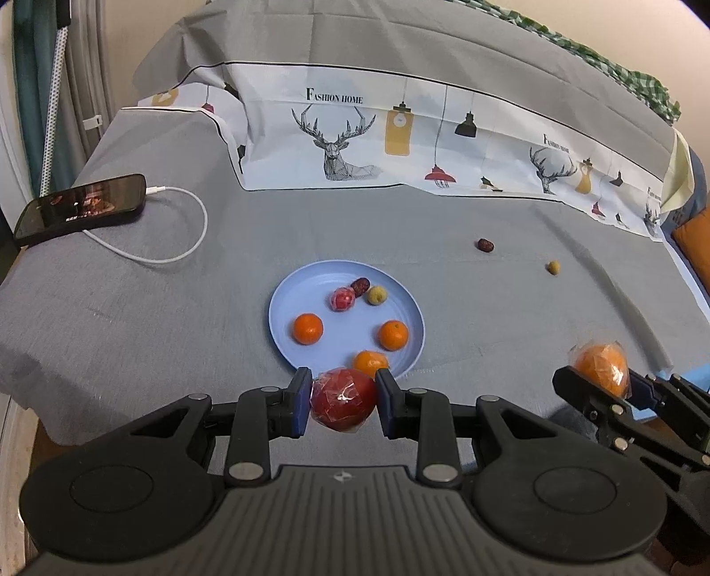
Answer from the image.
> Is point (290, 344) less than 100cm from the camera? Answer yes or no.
yes
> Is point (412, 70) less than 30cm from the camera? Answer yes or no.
no
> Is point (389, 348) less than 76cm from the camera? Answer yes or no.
yes
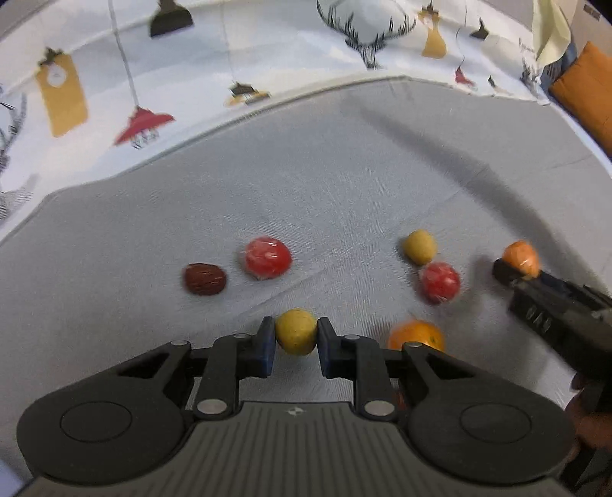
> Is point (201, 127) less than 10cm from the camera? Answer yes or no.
no
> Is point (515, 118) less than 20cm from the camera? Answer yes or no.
no
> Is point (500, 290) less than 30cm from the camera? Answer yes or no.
yes
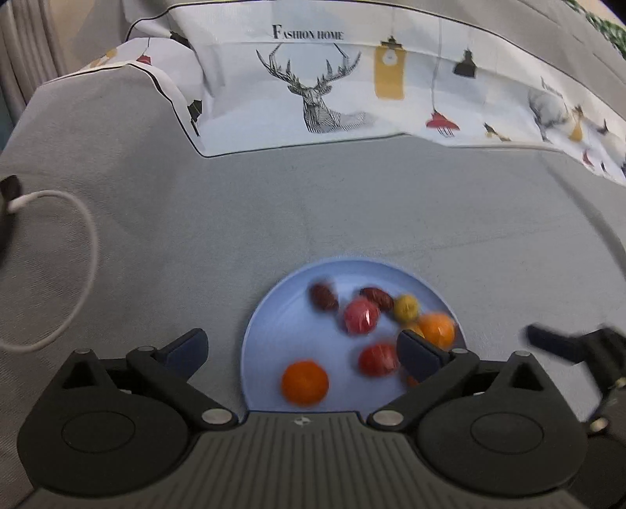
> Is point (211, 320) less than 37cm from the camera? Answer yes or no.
yes
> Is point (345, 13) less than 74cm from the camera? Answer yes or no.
yes
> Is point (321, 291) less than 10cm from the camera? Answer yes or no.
no
